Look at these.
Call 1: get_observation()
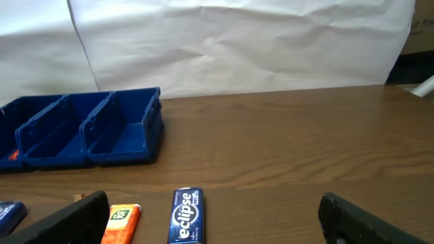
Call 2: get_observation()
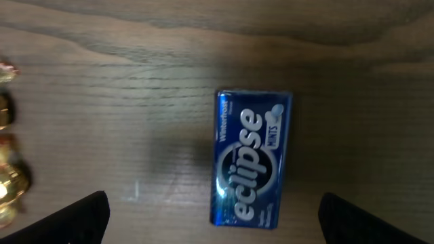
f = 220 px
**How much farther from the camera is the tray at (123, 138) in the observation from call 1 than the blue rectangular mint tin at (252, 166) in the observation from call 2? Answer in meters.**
0.334 meters.

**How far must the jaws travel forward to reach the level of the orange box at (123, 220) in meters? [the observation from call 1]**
0.105 meters.

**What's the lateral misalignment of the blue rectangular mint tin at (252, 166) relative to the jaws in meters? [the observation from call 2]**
Right 0.019 meters.

